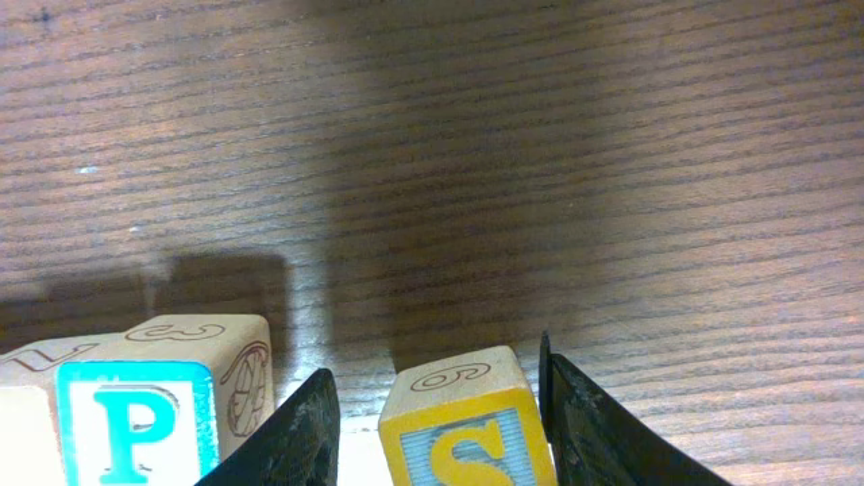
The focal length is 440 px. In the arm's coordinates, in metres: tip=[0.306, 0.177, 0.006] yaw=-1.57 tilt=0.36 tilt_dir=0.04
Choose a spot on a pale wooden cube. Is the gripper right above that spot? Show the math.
Pale wooden cube: at (31, 463)
Going straight down, the gripper lands at: (426, 401)
Offset right in the image ≈ -0.075 m
Offset up in the image ≈ -0.007 m
Image right, in the arm's axes = (cos(yaw), sin(yaw)) = (cos(-1.57), sin(-1.57)) = (0.001, -1.000)
Image up, in the arm's axes = (-sin(yaw), cos(yaw)) = (1.000, 0.001)
Move = offset right × image right + offset up × image up = -0.075 × (0.001, -1.000) + (-0.007) × (1.000, 0.001) = (-0.007, 0.075) m
Target = tip + move = (0.306, 0.177) + (-0.007, 0.075) = (0.299, 0.252) m
Length of the move = √((-0.007)² + 0.075²) = 0.075 m
Lined up (within 0.02 m)? 0.075 ≥ 0.02, so no
